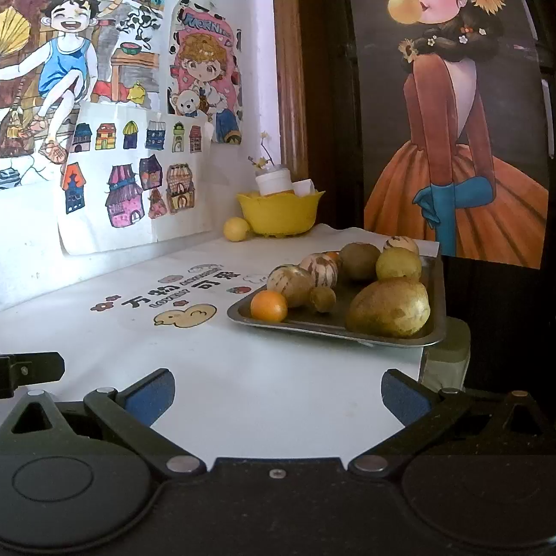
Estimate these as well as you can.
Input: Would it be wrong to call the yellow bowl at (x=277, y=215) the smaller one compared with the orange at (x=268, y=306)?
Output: yes
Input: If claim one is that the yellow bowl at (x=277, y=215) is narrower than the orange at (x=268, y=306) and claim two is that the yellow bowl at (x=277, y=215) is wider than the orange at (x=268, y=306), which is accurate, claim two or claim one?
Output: claim two
